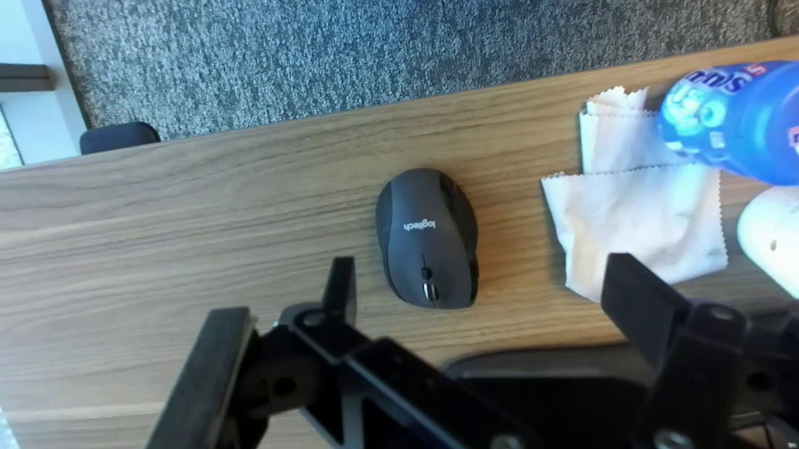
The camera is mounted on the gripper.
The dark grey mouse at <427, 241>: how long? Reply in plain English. Somewhere around 9.3cm.
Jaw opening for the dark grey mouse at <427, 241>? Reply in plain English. Around 6.5cm across.
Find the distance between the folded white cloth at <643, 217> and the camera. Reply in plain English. Maybe 29.4cm.
